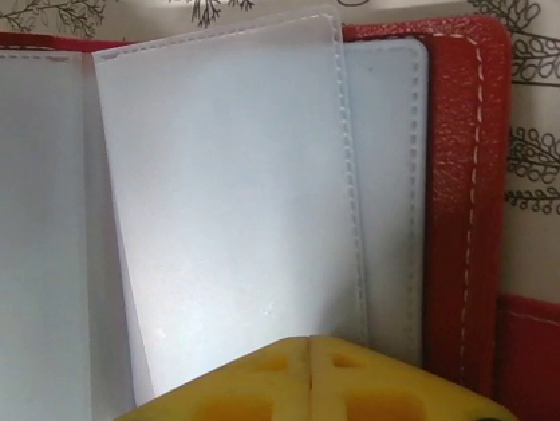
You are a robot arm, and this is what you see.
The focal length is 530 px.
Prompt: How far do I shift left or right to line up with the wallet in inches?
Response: 1.6 to the left

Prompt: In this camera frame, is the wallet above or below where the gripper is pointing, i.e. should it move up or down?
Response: up

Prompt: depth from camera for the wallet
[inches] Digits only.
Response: 4.2

